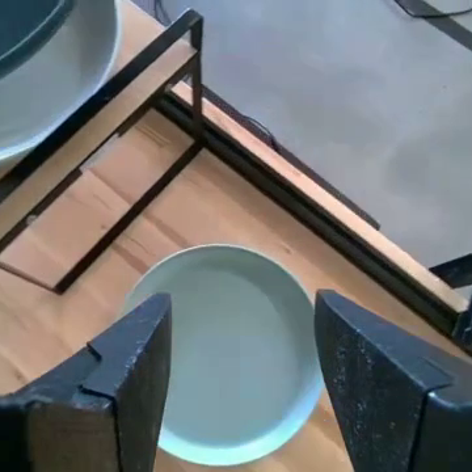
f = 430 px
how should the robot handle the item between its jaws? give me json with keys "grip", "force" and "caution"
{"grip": "pinch it by the rim", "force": "gentle but firm", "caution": "keep it level and don't bump the metal-framed rack nearby"}
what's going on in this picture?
a dark two-jawed gripper is over a pale round plate on a wooden surface, with a black-framed wooden rack holding more round dishware at the upper left and a grey floor beyond.
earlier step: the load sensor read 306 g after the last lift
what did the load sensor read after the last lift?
it read 306 g.
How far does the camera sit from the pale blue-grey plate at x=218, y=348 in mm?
approximately 389 mm
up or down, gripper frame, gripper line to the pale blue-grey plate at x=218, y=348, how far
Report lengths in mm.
down 176 mm
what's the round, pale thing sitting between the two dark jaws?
it's a shallow, pale green-grey plate.
